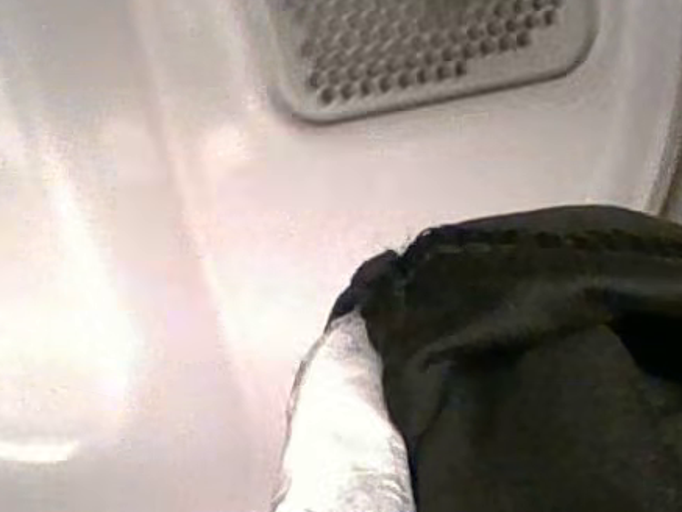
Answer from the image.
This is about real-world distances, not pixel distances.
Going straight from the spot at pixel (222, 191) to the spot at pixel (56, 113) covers 93 mm.
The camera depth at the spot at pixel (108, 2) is 519 mm.
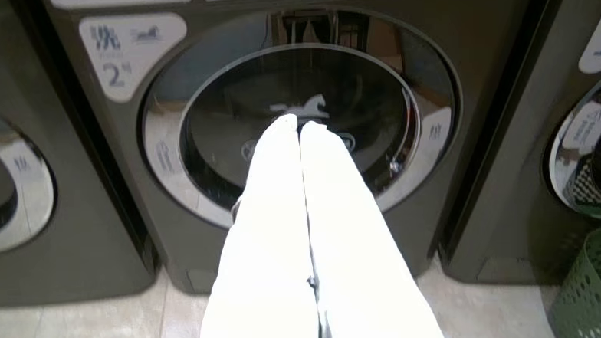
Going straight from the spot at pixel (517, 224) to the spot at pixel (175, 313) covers 832 mm.
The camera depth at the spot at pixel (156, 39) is 688 mm.
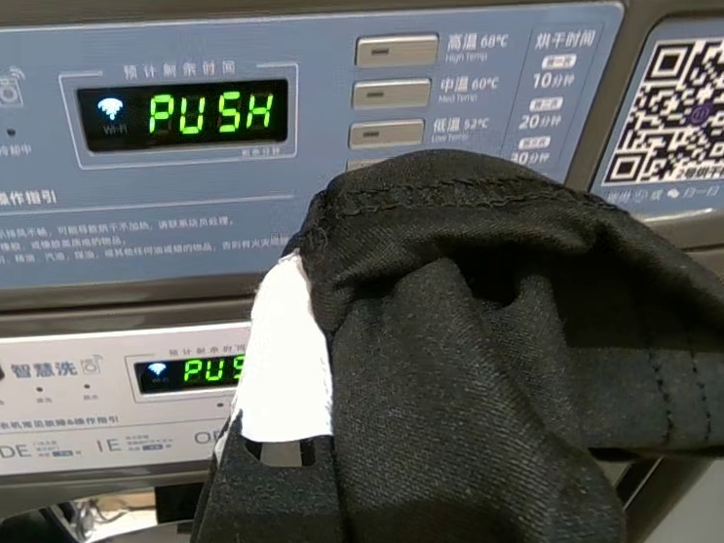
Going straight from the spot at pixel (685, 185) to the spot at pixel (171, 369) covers 247 mm.
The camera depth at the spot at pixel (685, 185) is 299 mm.
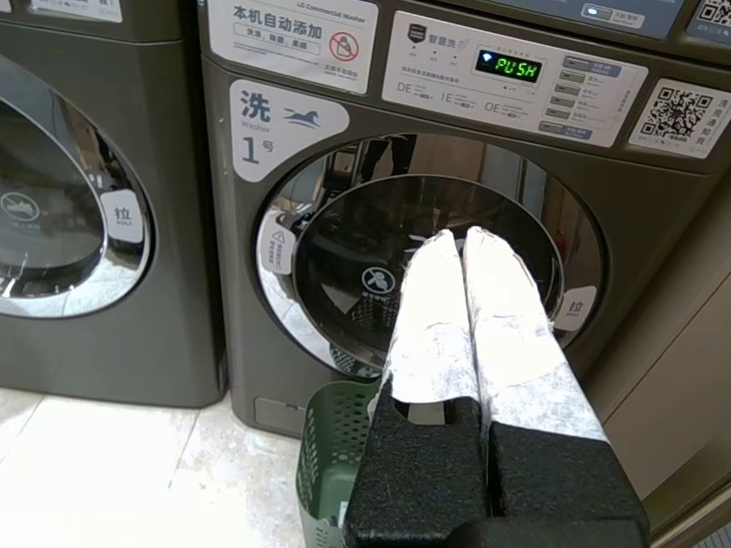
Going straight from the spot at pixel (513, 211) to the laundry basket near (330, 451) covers 528 mm.
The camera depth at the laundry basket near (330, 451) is 986 mm.
